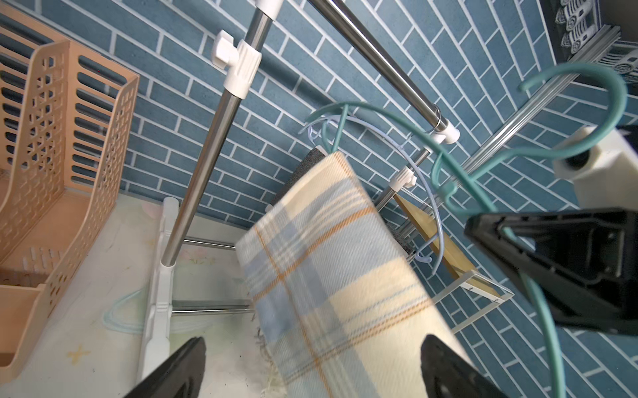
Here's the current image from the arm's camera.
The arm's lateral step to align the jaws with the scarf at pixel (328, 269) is 1.6cm right.
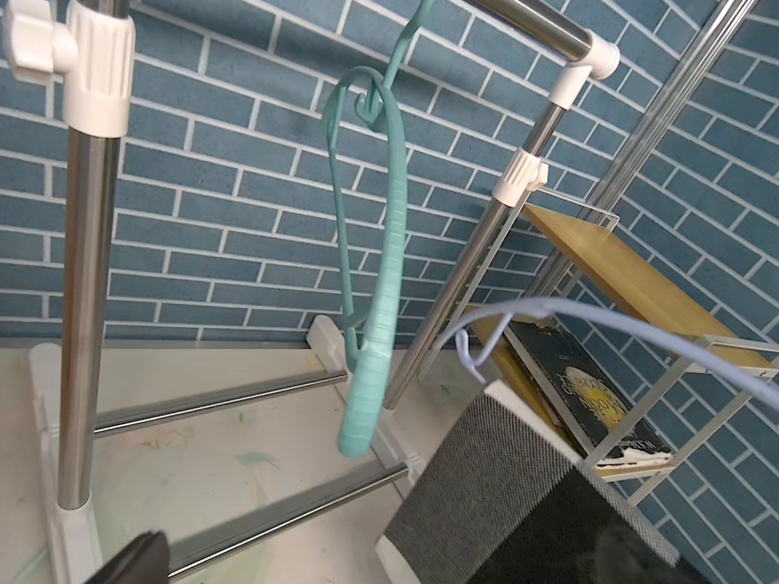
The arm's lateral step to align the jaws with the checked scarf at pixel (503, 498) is 8.7cm right.
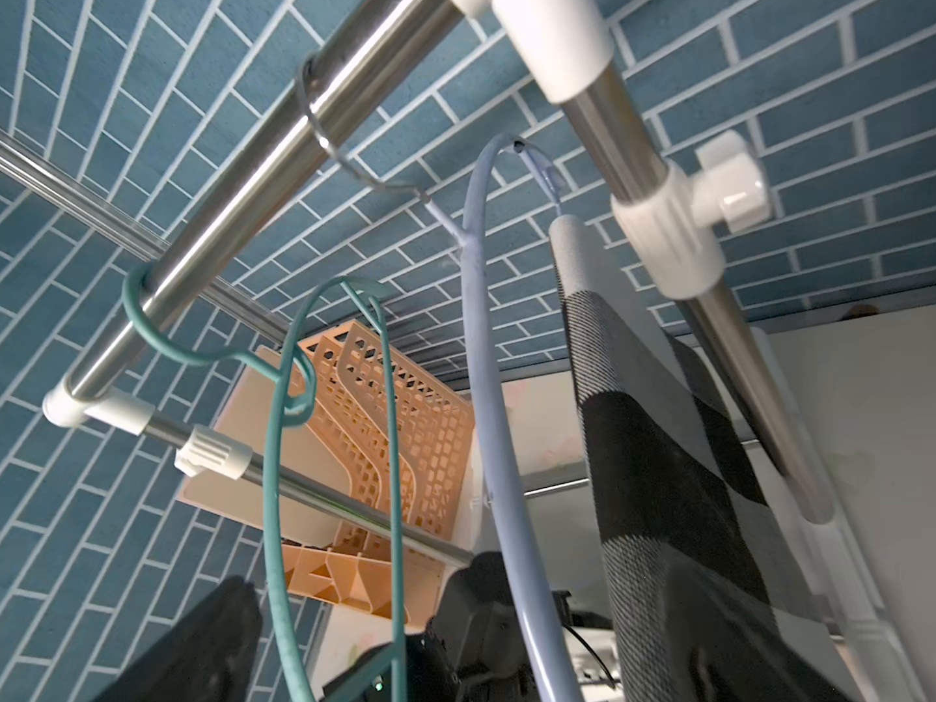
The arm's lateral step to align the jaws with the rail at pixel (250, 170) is 8.5cm left.
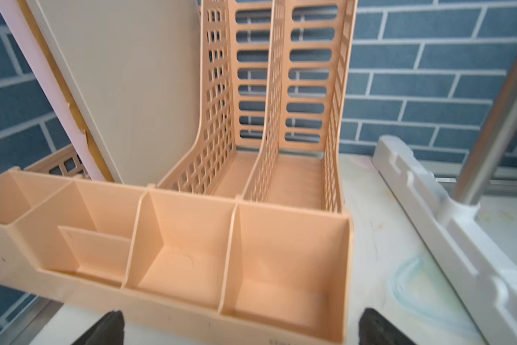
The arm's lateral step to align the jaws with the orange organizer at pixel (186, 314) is 3.8cm left.
